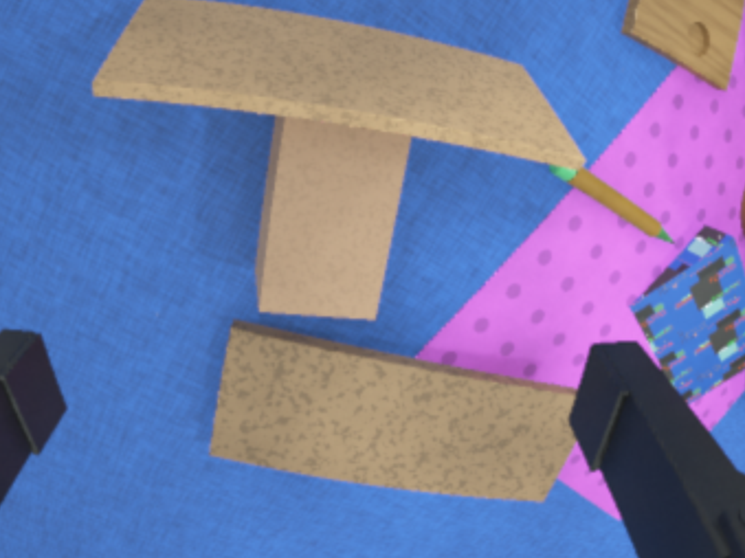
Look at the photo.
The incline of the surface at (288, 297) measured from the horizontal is 0°.
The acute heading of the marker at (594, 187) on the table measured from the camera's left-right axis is 27°.
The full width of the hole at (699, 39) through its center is 2 centimeters.
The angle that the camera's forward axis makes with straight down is 26°.
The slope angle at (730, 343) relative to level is 19°.
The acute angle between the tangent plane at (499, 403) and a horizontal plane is 9°.
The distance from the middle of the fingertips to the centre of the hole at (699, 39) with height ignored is 25 centimeters.
